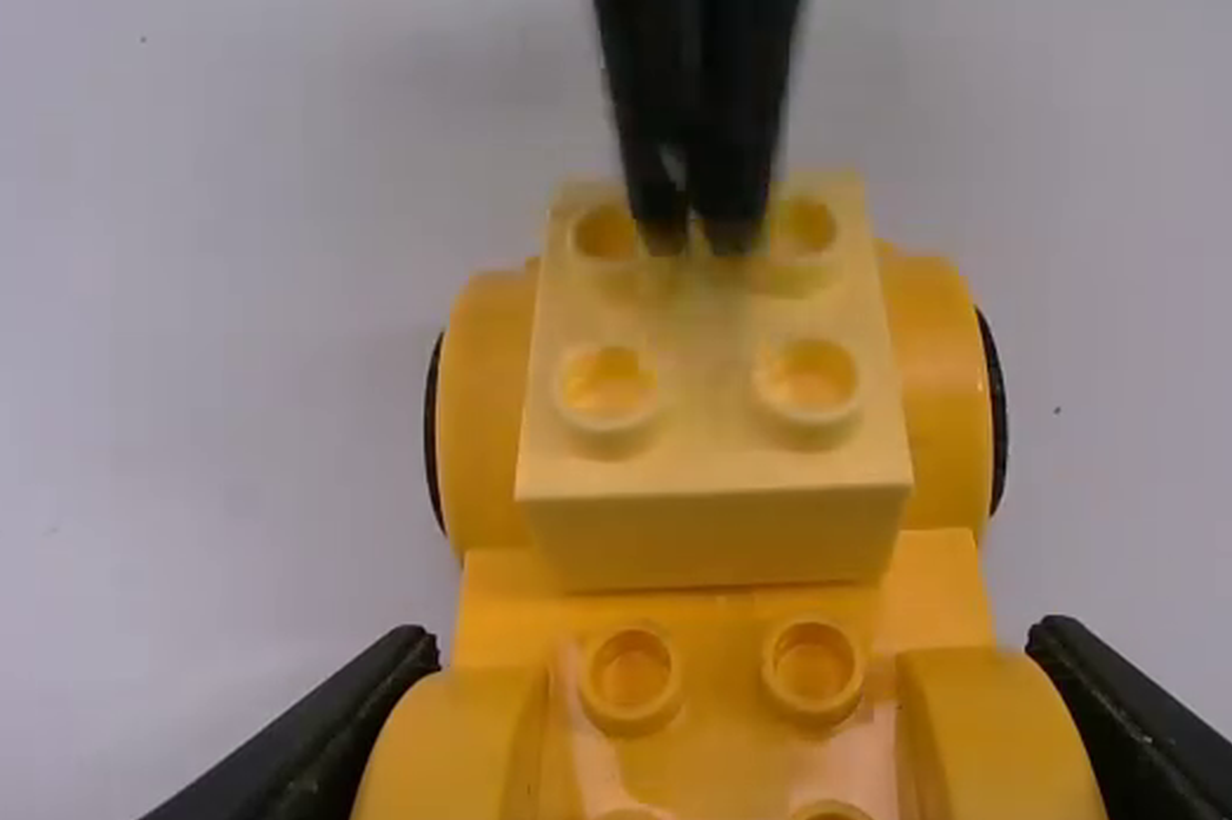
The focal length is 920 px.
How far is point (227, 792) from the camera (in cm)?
6.1
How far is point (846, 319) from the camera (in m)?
0.082
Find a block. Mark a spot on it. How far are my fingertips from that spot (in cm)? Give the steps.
Where the fingertips would meet: pixel (738, 674), depth: about 9.5 cm
Block: pixel (717, 432), depth: about 7.6 cm
Ahead = object depth - fingertip depth = 7.6 - 9.5 = -1.9 cm
Right of the fingertips: about -0.2 cm
Down from the fingertips: about -2.7 cm
Distance = sqrt(ahead^2 + right^2 + down^2) = sqrt((-1.9)^2 + (-0.2)^2 + (-2.7)^2) = 3.3 cm
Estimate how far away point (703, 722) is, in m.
0.081
